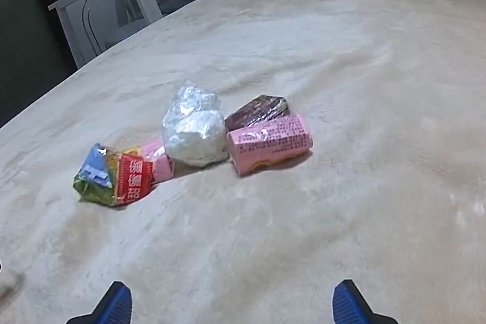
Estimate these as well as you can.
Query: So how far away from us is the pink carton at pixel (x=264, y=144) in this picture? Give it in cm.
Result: Approximately 24.4 centimetres.
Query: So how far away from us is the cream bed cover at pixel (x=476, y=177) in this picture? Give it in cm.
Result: Approximately 19.5 centimetres.
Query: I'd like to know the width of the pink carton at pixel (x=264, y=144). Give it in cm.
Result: 3.4 centimetres or so.
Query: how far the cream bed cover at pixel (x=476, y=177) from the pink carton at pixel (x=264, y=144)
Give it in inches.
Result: roughly 6.8 inches
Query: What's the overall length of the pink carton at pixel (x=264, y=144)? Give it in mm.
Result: 65 millimetres.
